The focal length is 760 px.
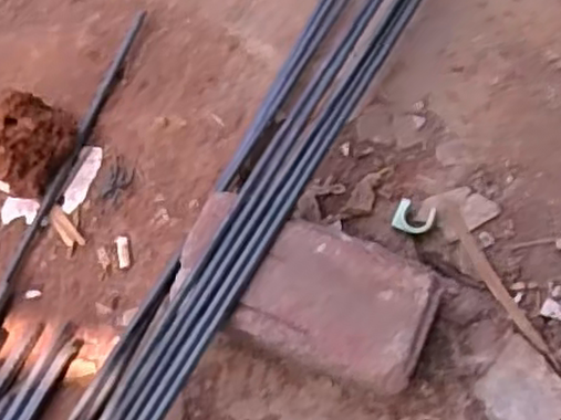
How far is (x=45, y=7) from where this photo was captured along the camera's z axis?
2.521 feet

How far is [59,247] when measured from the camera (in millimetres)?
652

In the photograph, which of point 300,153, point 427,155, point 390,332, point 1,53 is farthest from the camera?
point 1,53

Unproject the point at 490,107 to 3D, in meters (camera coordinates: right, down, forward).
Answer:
(0.186, -0.091, 0.661)

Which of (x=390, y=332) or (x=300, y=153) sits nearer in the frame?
(x=390, y=332)

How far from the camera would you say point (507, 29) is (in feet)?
2.256

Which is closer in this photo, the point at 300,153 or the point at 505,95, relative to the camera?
the point at 300,153

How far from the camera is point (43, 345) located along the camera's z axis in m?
0.618

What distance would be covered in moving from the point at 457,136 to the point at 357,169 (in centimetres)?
9.2

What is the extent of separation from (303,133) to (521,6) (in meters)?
0.261

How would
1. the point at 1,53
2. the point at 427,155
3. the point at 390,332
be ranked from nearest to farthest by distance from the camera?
the point at 390,332, the point at 427,155, the point at 1,53

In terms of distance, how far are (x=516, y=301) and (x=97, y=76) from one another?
1.384 ft

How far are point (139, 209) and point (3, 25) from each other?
254 mm

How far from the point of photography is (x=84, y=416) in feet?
1.844

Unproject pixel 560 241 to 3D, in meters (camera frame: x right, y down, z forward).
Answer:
(0.230, 0.026, 0.609)

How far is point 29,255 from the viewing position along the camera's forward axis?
652mm

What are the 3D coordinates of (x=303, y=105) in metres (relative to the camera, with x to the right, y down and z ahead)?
(0.019, -0.085, 0.618)

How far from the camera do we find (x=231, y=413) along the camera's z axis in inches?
22.95

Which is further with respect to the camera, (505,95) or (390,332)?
(505,95)

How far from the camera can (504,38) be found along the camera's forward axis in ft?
2.244

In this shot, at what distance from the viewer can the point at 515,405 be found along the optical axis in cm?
54.6

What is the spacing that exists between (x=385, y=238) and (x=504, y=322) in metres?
0.118

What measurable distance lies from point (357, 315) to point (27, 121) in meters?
0.314
